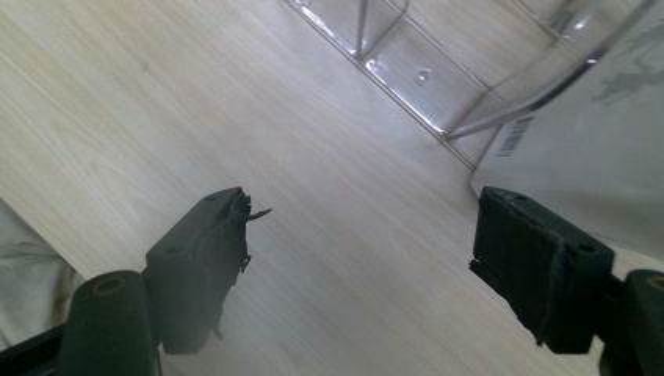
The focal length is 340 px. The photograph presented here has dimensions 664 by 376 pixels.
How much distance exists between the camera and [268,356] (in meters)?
0.25

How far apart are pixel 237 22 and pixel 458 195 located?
0.643 ft

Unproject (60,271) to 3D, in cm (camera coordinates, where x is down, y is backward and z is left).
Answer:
(8.9, -35.4, 28.5)

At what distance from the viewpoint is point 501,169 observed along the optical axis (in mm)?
198

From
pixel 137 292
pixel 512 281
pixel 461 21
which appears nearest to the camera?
pixel 137 292

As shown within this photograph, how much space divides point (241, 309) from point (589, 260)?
23.1 centimetres

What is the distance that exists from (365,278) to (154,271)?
0.629ft

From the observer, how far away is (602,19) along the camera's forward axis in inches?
8.73

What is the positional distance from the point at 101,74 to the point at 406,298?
0.28 meters

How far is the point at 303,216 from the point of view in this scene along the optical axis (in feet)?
0.80

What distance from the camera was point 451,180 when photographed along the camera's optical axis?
234mm

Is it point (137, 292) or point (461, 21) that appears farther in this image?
point (461, 21)

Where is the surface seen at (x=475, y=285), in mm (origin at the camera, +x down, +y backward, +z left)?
(69, -236, -100)

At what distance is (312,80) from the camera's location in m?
0.24

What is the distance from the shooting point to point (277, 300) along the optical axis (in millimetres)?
247

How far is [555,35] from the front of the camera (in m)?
0.22
